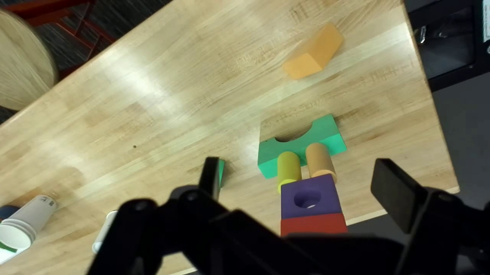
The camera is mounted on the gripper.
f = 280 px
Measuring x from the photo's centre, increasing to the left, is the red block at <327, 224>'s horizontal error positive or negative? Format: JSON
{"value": "negative"}
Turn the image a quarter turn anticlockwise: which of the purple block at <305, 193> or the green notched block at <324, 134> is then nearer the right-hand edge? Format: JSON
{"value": "the purple block"}
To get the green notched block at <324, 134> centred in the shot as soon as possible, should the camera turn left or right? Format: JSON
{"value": "right"}
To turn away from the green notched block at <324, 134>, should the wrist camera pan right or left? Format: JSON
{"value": "left"}
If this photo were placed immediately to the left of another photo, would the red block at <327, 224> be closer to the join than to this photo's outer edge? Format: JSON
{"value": "yes"}
